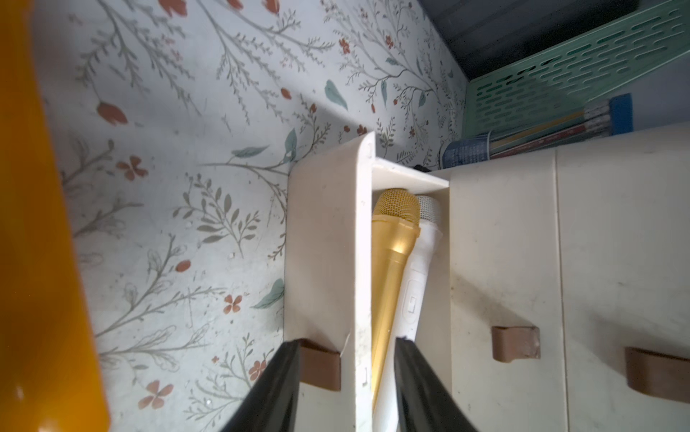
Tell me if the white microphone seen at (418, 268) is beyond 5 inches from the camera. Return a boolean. True
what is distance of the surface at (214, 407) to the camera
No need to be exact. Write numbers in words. Six inches
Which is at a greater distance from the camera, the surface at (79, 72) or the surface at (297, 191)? The surface at (297, 191)
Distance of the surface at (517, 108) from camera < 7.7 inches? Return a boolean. False
